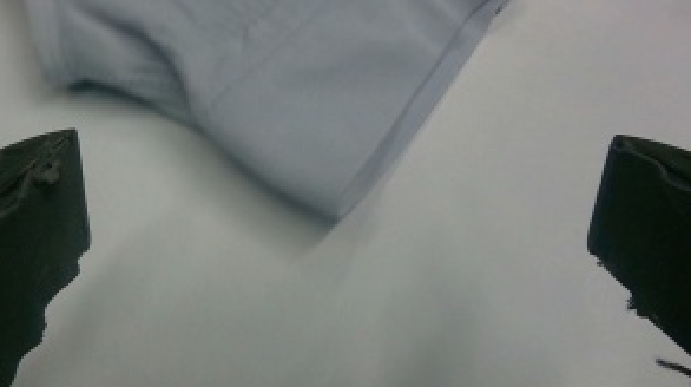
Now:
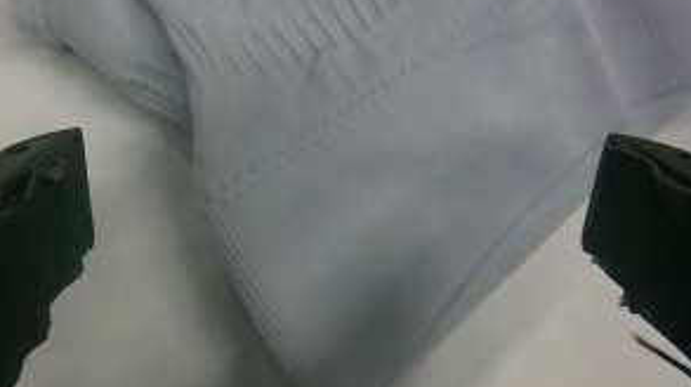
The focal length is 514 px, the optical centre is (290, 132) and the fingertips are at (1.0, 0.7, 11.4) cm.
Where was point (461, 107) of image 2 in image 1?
[347, 37]
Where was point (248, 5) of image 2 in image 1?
[194, 16]
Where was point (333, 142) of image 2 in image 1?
[273, 69]
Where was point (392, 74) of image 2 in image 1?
[297, 28]
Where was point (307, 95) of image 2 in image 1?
[248, 50]
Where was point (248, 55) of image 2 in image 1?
[204, 38]
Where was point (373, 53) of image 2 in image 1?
[281, 20]
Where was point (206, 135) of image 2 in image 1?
[191, 82]
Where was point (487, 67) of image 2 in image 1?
[355, 12]
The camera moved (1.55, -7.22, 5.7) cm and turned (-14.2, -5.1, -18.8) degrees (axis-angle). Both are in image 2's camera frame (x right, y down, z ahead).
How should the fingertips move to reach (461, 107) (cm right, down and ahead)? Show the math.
Same point in image 1: (347, 37)
Lens distortion: small
Corrected for the turn = (347, 37) rotated by (14.2, 5.1, 18.8) degrees = (452, -70)
Parallax in y = -70 - 107 = -177 px
Pixels from centre = -70 - 132 = -202 px
Depth = (focal length * move down - pixels from centre * move ahead) / parallax = (514 * (-7.22) - (-202) * 5.7) / (-177) = (-3711.08 - (-1151.4)) / (-177) = -2559.68 / (-177) = 14.5 cm
Right of the camera = (x - centre x) * depth / focal length = (461 - 290) * 14.5 / 514 = 4.8 cm
Down from the camera = (y - centre y) * depth / focal length = (107 - 132) * 14.5 / 514 = -0.7 cm
Offset = (right, down, depth) - fingertips = (4.8, -0.7, 14.5) - (1.0, 0.7, 11.4) = (3.8, -1.4, 3.1) cm
If I closed now, would that point be between the fingertips? no
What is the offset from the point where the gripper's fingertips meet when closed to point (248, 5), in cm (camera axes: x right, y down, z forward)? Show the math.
Same point in image 1: (194, 16)
Lens distortion: small
Corrected for the turn = (194, 16) rotated by (14.2, 5.1, 18.8) degrees = (301, -145)
Parallax in y = -145 - 5 = -150 px
Pixels from centre = -145 - 132 = -277 px
Depth = (focal length * move down - pixels from centre * move ahead) / parallax = (514 * (-7.22) - (-277) * 5.7) / (-150) = (-3711.08 - (-1578.9)) / (-150) = -2132.18 / (-150) = 14.2 cm
Right of the camera = (x - centre x) * depth / focal length = (248 - 290) * 14.2 / 514 = -1.2 cm
Down from the camera = (y - centre y) * depth / focal length = (5 - 132) * 14.2 / 514 = -3.5 cm
Offset = (right, down, depth) - fingertips = (-1.2, -3.5, 14.2) - (1.0, 0.7, 11.4) = (-2.2, -4.2, 2.8) cm
If I closed now, would that point be between the fingertips? no
